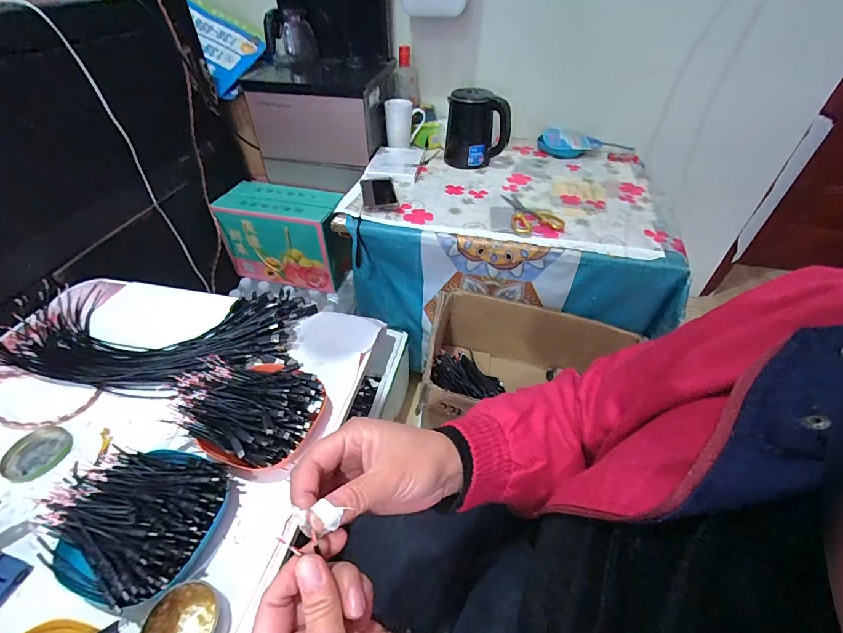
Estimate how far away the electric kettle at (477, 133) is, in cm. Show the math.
Edge pixels: (476, 87), (476, 169)
True size across the view ≈ 21.8 cm
Apparent size = 169 - 87 = 82 px
Focal length ≈ 380 px
Depth = focal length · true size / apparent size = 380 · 21.8 / 82 = 101.0 cm
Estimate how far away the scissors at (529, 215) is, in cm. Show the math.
Edge pixels: (500, 196), (564, 227)
True size across the view ≈ 16.0 cm
Apparent size = √((564 - 500)² + (227 - 196)²) = 71 px
Depth = focal length · true size / apparent size = 380 · 16.0 / 71 = 85.6 cm
